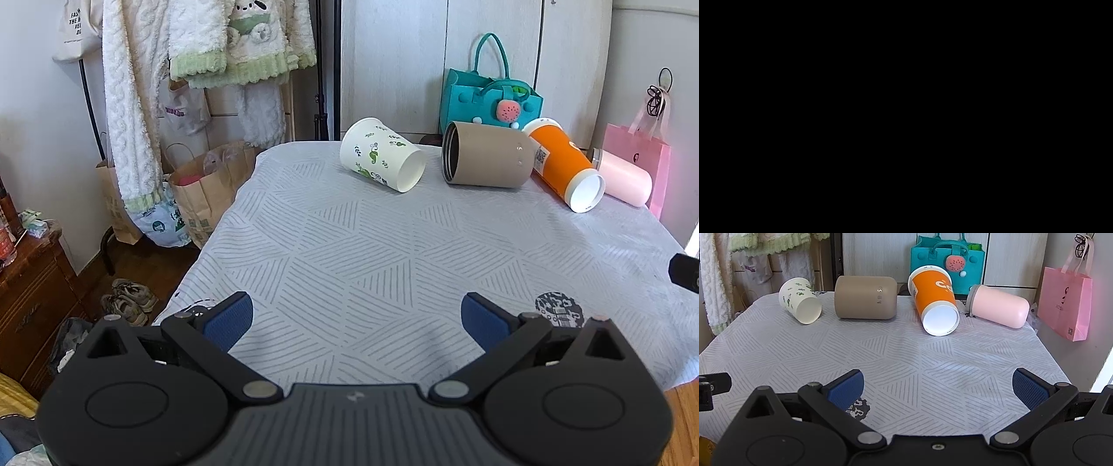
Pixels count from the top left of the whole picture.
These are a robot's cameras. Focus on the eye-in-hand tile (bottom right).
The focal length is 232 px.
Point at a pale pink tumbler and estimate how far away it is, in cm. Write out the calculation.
Pixel: (998, 305)
Edges: (967, 297), (1027, 315)
Size in the image = √((1027 - 967)² + (315 - 297)²) = 63 px
Physical size ≈ 11.7 cm
Depth = focal length × physical size / size in the image = 232 × 11.7 / 63 = 43.1 cm
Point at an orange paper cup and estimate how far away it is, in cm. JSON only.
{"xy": [934, 300], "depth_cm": 35.7}
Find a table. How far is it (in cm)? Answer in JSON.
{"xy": [966, 350], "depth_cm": 34.1}
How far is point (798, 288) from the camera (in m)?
0.354
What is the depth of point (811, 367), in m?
0.268
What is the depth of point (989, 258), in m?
1.108
